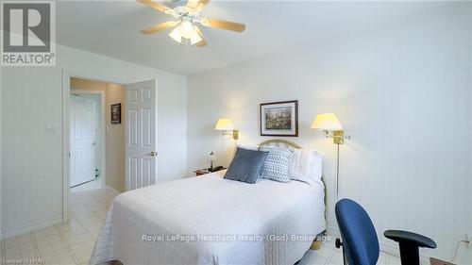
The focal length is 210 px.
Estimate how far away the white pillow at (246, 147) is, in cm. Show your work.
Endpoints: (236, 146), (258, 148)
Physical span ≈ 29.9 cm
Apparent span = √((258 - 236)² + (148 - 146)²) = 22 px
Distance from the camera = focal length · physical span / apparent span = 210 · 29.9 / 22 = 285.4 cm
